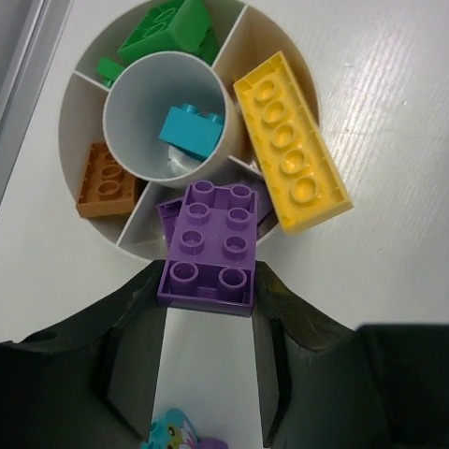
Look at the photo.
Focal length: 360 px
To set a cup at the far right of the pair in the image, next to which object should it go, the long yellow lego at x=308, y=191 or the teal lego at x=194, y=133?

the long yellow lego

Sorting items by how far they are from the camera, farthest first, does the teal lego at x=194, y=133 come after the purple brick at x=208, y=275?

no

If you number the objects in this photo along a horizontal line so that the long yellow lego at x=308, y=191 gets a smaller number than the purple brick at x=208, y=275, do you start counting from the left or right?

right

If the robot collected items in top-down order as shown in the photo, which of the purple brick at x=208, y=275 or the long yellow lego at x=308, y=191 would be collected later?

the purple brick

